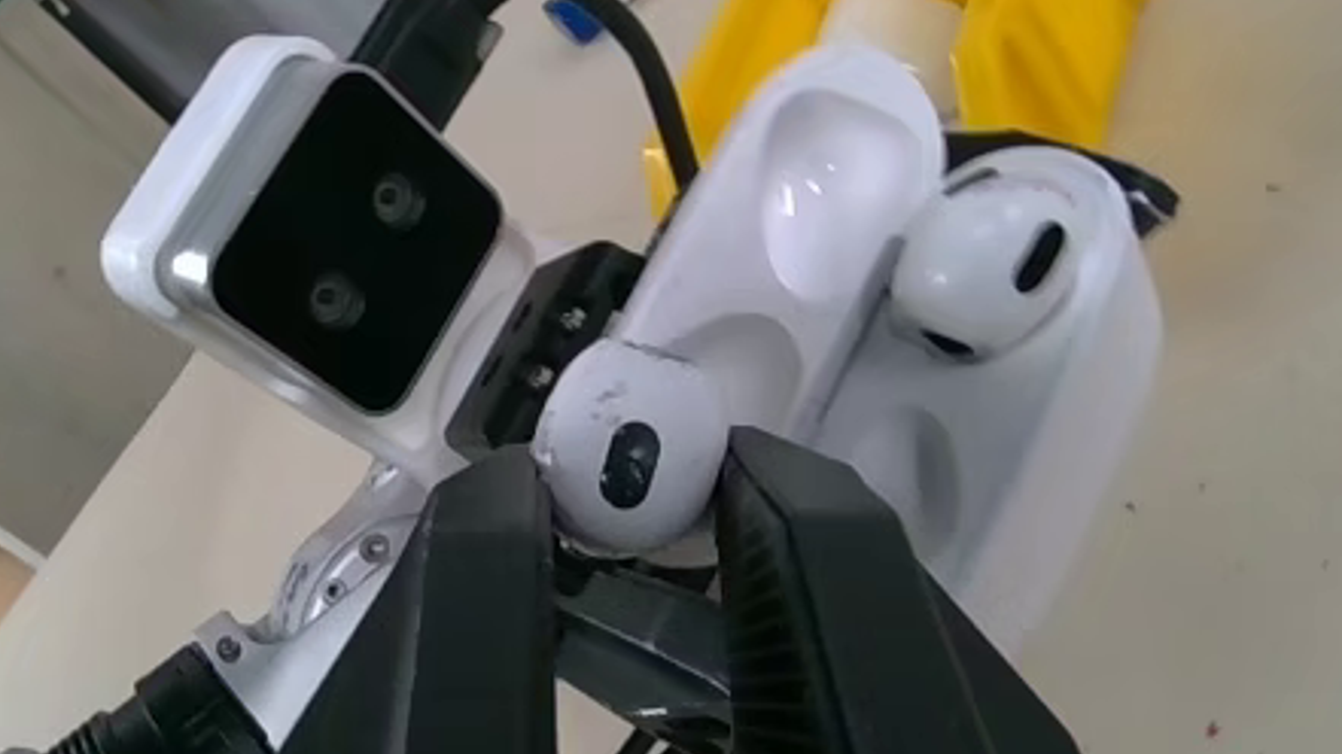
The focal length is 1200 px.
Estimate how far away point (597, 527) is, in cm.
9.9
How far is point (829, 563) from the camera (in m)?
0.074
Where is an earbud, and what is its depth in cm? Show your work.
Pixel: (628, 445)
Edges: (595, 548), (660, 352)
Span in pixels = √((660 - 595)² + (548 - 352)²) = 206 px
Actual span ≈ 1.7 cm
Distance from the camera = focal length · actual span / span in pixels = 1200 · 1.7 / 206 = 9.9 cm
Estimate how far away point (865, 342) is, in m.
0.130
